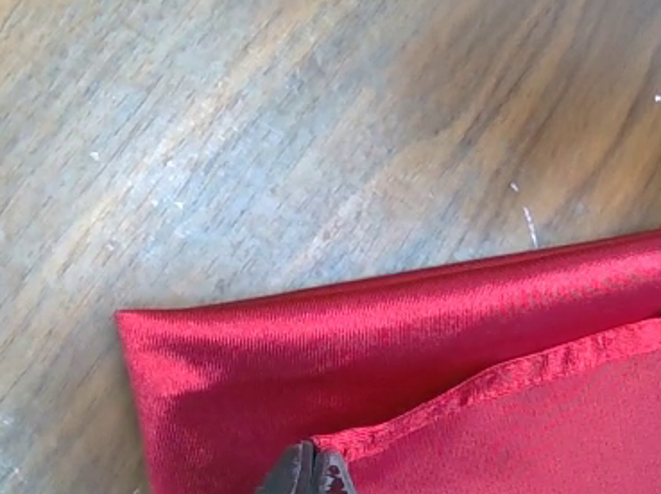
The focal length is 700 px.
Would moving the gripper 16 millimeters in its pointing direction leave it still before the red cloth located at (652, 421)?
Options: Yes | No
Yes

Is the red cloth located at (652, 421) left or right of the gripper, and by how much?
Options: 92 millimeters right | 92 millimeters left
92 millimeters right

